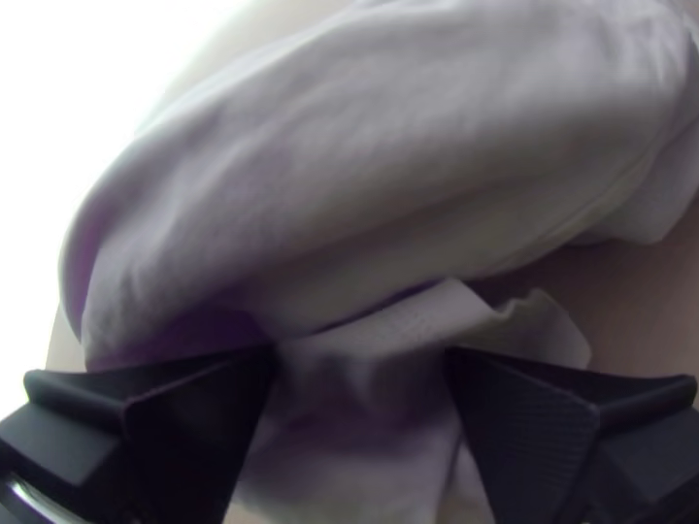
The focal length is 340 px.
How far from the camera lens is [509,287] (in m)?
0.129

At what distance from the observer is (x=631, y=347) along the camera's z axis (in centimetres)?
10.7

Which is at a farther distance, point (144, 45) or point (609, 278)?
point (144, 45)

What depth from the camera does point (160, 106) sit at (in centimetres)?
29.3

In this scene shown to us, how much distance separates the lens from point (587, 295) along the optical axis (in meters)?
0.121

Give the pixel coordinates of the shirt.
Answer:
(383, 340)

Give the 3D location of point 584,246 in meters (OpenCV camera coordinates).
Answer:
(0.107, -0.007, 0.126)

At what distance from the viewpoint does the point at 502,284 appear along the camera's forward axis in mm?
130

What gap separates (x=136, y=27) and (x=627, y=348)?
60.9 cm

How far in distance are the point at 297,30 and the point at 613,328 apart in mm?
311

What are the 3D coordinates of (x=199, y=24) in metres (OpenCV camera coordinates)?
(-0.206, -0.323, 0.337)

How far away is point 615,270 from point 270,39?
314 millimetres

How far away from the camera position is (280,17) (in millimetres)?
259

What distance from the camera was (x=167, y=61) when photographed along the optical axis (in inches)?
13.22

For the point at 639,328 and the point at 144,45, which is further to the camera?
the point at 144,45

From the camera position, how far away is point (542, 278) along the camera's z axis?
0.130m

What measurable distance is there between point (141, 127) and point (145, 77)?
0.456 ft
